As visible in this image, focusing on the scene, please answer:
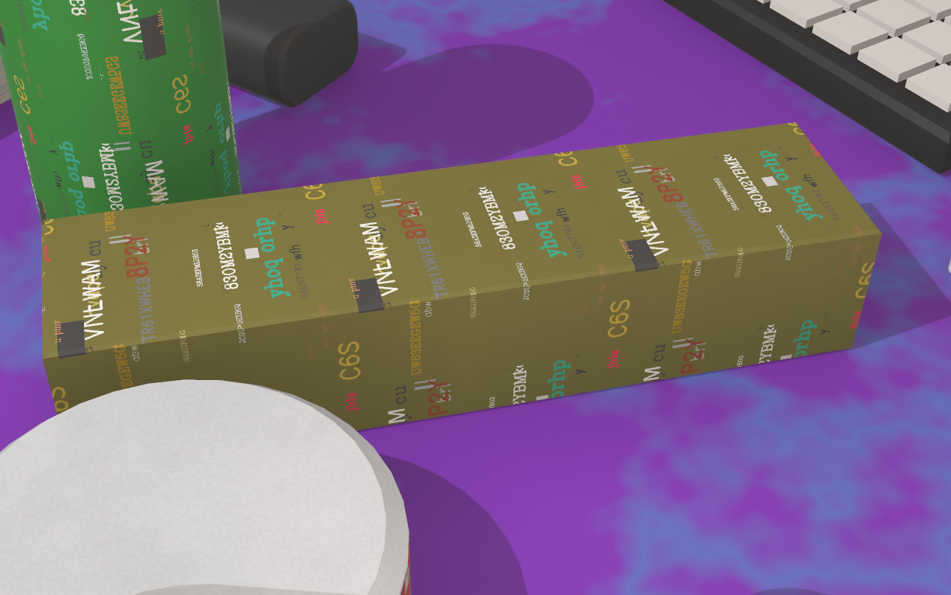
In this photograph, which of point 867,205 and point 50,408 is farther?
point 867,205

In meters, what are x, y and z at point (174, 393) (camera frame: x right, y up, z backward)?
(-0.059, -0.019, -0.263)

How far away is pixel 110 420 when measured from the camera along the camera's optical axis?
257 mm

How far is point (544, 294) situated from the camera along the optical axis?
291 mm

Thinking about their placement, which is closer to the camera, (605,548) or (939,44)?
(605,548)

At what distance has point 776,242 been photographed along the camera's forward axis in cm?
30.0

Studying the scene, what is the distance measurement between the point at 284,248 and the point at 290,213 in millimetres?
13

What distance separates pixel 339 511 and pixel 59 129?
13.2 centimetres

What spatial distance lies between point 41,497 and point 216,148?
0.397 ft

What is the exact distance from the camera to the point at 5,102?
1.335 feet

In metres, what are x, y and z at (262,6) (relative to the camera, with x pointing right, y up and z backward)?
(-0.064, 0.087, -0.402)

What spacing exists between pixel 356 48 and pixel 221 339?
16.8 centimetres

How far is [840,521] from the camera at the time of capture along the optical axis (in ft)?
0.940

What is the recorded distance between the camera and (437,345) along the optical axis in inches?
11.54

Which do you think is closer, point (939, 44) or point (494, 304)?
point (494, 304)

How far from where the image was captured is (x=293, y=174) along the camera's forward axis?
38.0cm

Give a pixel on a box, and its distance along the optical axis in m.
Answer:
(469,279), 0.289 m

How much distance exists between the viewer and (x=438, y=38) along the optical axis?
0.440 metres
